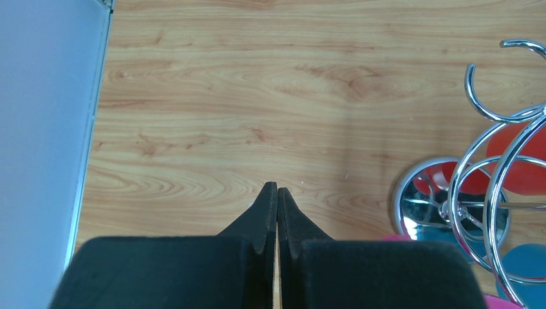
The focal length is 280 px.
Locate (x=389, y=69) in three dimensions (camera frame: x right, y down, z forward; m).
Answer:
(0.166, -0.130, 0.411)

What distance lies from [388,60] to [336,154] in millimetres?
162

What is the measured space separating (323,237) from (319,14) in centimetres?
43.8

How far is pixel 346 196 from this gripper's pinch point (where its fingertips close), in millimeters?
270

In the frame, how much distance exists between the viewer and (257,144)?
1.394 feet

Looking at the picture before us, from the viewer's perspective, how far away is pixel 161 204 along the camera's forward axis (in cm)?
43.4

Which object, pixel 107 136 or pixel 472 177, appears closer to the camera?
pixel 472 177

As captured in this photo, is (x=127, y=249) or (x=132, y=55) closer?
(x=127, y=249)

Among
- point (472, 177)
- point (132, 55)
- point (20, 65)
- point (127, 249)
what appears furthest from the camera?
point (132, 55)

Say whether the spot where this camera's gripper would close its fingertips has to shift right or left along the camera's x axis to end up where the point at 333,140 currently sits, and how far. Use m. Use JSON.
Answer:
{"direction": "right", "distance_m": 0.083}

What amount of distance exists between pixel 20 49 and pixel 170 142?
245 mm

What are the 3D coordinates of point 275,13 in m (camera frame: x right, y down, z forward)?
(-0.004, -0.234, 0.448)

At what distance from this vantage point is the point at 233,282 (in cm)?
3.2

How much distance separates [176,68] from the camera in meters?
0.460

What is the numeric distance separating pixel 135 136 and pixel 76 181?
0.131 metres

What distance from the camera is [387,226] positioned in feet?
1.263

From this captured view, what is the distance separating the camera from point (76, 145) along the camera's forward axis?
47.4 cm

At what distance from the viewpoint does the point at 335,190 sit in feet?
1.314

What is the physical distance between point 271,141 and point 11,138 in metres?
0.373

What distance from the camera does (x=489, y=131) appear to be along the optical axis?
189 millimetres

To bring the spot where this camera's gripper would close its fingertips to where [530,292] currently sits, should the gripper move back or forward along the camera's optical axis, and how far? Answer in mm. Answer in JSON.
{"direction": "forward", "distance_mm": 105}

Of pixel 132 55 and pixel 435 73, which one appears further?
pixel 132 55

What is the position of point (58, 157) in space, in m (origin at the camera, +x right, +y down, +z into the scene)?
(-0.369, 0.000, 0.463)

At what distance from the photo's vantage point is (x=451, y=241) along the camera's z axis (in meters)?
0.363

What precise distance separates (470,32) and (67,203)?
2.285ft

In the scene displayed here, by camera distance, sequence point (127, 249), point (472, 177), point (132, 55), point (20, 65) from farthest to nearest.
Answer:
point (132, 55)
point (20, 65)
point (472, 177)
point (127, 249)

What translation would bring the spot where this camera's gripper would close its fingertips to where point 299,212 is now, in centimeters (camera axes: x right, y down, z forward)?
(0.9, 0.2, -4.6)
